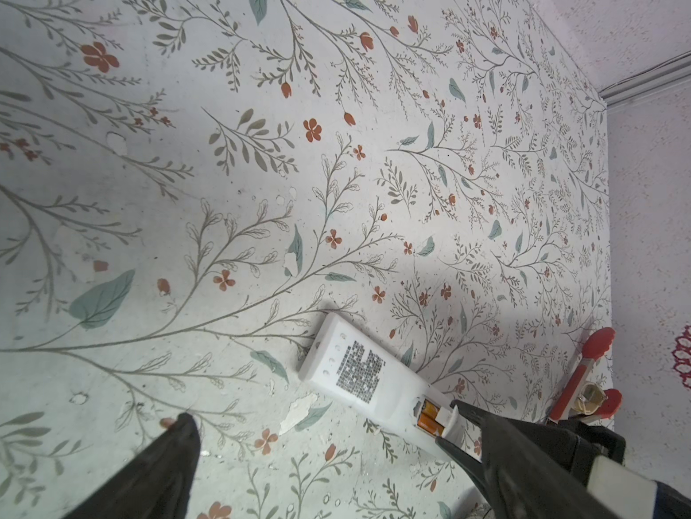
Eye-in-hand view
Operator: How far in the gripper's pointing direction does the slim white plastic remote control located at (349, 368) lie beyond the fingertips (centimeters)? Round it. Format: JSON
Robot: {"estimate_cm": 10}
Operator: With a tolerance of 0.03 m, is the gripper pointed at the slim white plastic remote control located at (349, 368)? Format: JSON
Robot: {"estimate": false}
